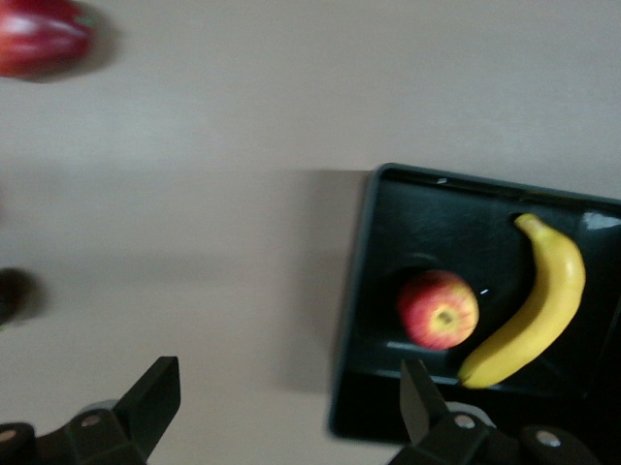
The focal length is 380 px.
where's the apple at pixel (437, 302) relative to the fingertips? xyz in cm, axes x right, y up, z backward 12.1, 0.3, -17.3
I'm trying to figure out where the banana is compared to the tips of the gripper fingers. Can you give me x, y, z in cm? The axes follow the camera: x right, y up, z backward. 24.4, -0.6, -20.3
